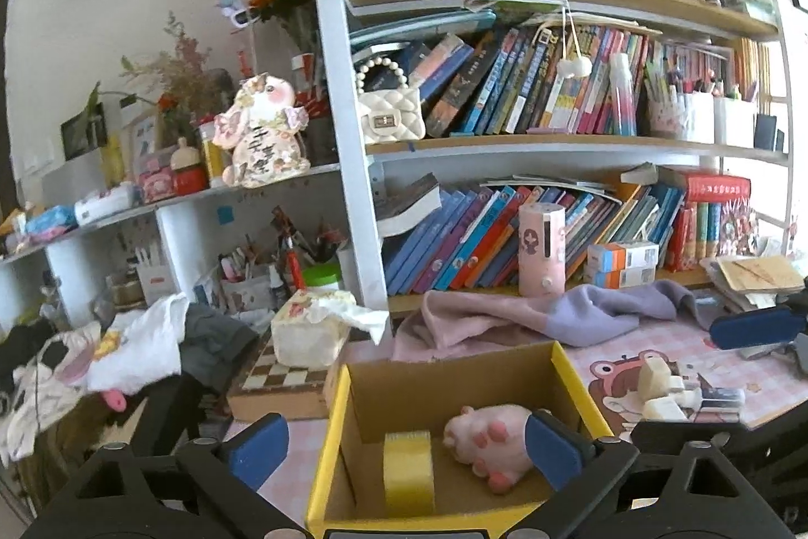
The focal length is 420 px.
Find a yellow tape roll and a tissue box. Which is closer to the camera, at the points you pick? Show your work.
Yellow tape roll: pixel (408, 468), depth ≈ 35.2 cm
Tissue box: pixel (307, 333), depth ≈ 54.6 cm
Depths: 35.2 < 54.6
Answer: yellow tape roll
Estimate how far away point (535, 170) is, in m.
0.840
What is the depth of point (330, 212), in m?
0.902
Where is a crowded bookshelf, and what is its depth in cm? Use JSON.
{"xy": [510, 244], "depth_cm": 74.9}
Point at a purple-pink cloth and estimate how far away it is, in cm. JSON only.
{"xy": [517, 317], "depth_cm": 62.8}
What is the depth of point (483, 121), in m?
0.664
